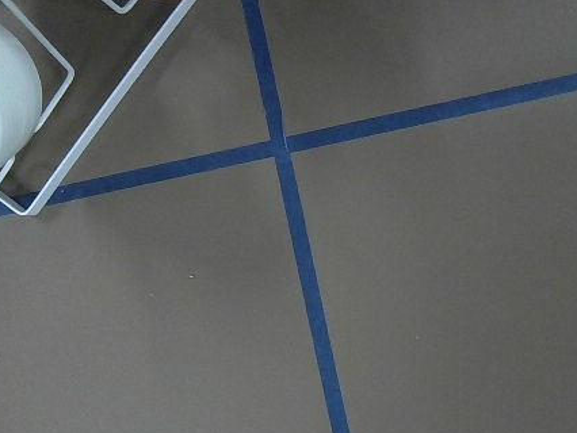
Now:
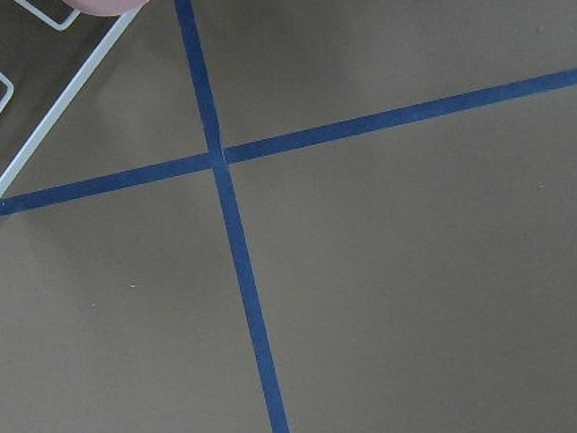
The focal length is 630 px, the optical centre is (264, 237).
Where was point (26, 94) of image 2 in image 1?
[86, 79]
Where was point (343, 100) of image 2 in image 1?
[412, 87]
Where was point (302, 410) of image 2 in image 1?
[362, 408]
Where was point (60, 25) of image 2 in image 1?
[122, 7]
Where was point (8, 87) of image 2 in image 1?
[69, 71]
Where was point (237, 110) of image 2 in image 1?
[301, 97]
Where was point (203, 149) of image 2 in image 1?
[266, 137]
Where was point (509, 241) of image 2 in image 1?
out of view
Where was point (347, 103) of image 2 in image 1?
[416, 90]
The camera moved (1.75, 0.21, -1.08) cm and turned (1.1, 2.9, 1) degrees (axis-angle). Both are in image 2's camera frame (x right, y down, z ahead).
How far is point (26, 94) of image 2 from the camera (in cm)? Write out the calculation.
Same point in image 1: (86, 79)
Lens distortion: small
Corrected for the turn = (86, 79) rotated by (-1.1, -2.9, -1) degrees = (49, 93)
Parallax in x = 49 − 26 = 23 px
Pixels from centre = 49 − 264 = -215 px
Depth = (focal length × move right − pixels from centre × move ahead) ÷ parallax = (630 × 1.75 − (-215) × (-1.08)) ÷ 23 = (1102.5 − 232.2) ÷ 23 = 870.3 ÷ 23 = 37.8 cm
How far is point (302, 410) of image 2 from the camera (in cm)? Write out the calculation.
Same point in image 1: (362, 408)
Lens distortion: small
Corrected for the turn = (362, 408) rotated by (-1.1, -2.9, -1) degrees = (333, 418)
Parallax in x = 333 − 302 = 31 px
Pixels from centre = 333 − 264 = 69 px
Depth = (focal length × move right − pixels from centre × move ahead) ÷ parallax = (630 × 1.75 − 69 × (-1.08)) ÷ 31 = (1102.5 − (-74.52)) ÷ 31 = 1177.02 ÷ 31 = 38.0 cm
